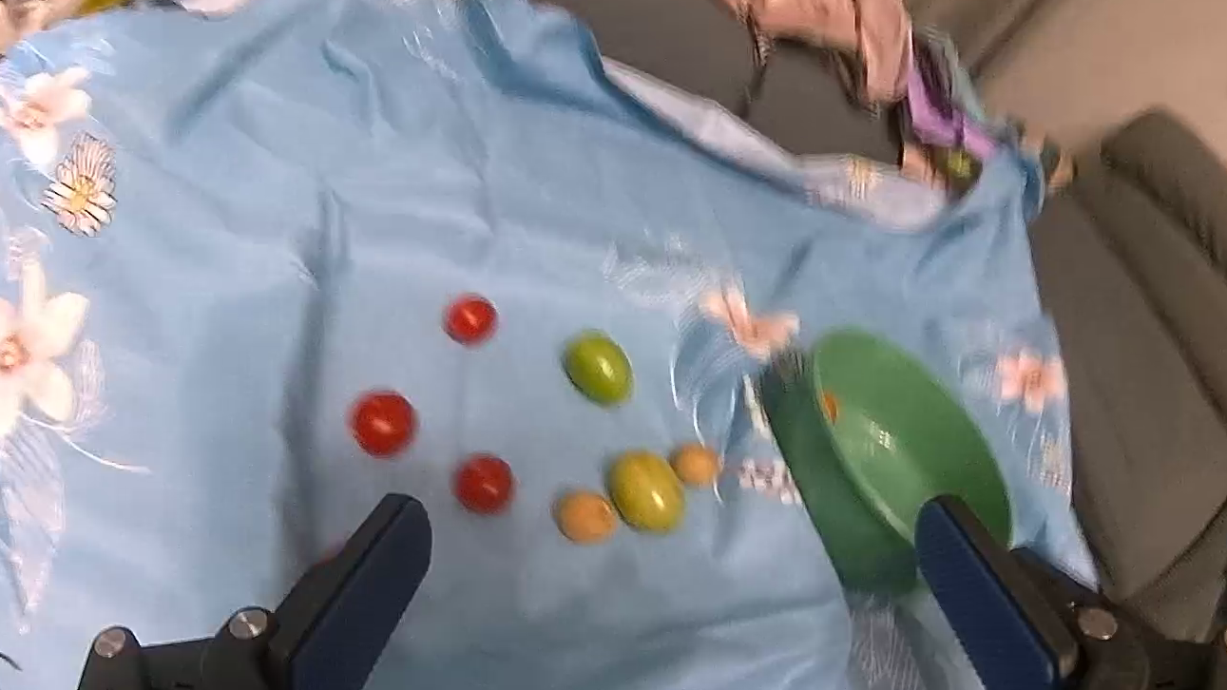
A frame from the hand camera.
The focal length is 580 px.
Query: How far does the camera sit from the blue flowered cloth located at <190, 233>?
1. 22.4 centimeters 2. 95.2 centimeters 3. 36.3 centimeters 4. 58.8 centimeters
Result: 1
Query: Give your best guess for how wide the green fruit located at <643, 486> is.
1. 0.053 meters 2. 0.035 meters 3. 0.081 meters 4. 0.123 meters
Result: 2
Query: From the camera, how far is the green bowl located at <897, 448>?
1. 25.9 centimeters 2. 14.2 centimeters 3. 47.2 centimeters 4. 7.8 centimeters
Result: 3
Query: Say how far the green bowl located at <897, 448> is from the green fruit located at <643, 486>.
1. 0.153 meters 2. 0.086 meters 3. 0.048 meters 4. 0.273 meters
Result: 4
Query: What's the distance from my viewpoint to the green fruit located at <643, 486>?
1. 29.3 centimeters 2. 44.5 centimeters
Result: 1
